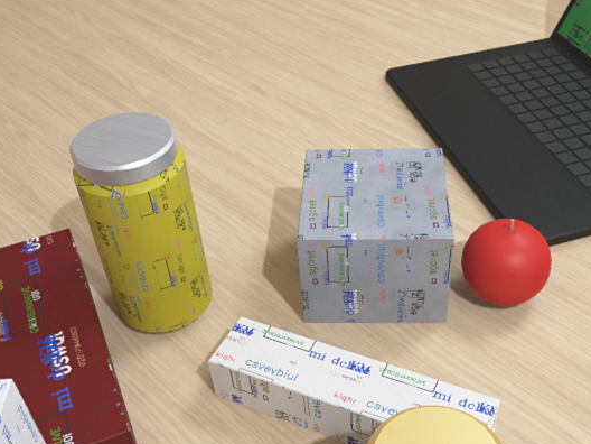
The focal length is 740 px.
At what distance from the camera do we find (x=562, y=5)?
96.2 centimetres

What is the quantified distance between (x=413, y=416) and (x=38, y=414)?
244mm

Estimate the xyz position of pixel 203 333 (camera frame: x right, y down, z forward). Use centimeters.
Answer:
(-6.9, 8.4, 55.8)

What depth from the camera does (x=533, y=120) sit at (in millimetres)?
730

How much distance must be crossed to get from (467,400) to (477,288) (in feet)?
0.374

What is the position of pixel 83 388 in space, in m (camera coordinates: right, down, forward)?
(-0.134, 0.105, 0.471)

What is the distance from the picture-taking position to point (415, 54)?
0.881 metres

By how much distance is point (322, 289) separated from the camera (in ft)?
1.750

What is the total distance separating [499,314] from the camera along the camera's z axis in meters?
0.550

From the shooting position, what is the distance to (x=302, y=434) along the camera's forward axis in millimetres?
481

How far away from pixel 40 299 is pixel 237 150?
10.81 inches

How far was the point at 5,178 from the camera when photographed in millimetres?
735

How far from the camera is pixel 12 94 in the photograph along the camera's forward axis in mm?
864
